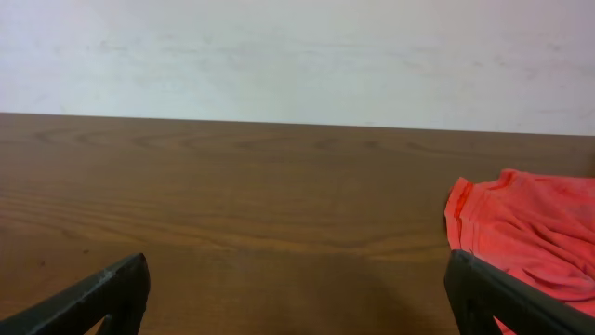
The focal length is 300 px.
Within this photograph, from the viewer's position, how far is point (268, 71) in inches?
22.30

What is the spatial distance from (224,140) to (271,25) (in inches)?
8.56

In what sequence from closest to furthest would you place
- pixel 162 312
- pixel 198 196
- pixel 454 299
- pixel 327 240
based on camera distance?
pixel 454 299
pixel 162 312
pixel 327 240
pixel 198 196

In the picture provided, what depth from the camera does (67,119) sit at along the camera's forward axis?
0.625 metres

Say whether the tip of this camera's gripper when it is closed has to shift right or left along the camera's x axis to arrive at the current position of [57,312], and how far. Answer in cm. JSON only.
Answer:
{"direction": "left", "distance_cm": 4.8}

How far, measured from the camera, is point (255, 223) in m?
0.358

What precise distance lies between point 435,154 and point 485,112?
164 millimetres

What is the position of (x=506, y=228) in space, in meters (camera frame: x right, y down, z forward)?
(0.239, 0.070, 0.338)

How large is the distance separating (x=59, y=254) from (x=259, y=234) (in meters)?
0.210

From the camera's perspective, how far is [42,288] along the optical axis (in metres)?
0.279

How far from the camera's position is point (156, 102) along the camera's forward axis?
62.2 centimetres

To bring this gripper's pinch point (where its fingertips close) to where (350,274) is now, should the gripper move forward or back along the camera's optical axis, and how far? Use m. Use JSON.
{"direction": "forward", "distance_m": 0.202}

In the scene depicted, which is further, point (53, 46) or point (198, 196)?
point (53, 46)

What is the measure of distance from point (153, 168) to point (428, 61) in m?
0.496

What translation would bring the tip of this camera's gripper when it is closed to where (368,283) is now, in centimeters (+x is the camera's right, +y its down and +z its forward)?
(7.1, 7.7, 19.3)

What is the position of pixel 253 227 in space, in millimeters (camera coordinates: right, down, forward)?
(-48, 72, 353)

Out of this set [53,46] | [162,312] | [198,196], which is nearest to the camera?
[162,312]

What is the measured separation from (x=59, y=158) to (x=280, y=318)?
1.504 ft

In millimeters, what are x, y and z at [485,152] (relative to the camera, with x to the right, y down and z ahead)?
(329, -24, 517)

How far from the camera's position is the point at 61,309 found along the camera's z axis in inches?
2.43

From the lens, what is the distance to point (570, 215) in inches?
13.59

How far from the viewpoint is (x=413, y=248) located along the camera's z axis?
0.326m

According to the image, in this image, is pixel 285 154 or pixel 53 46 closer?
pixel 285 154

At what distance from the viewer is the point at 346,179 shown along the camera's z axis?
44.2 centimetres

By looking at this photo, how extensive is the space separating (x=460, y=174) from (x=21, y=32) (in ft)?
2.718

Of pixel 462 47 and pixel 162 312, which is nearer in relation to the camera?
pixel 162 312

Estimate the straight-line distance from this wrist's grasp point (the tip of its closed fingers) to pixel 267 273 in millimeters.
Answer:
216
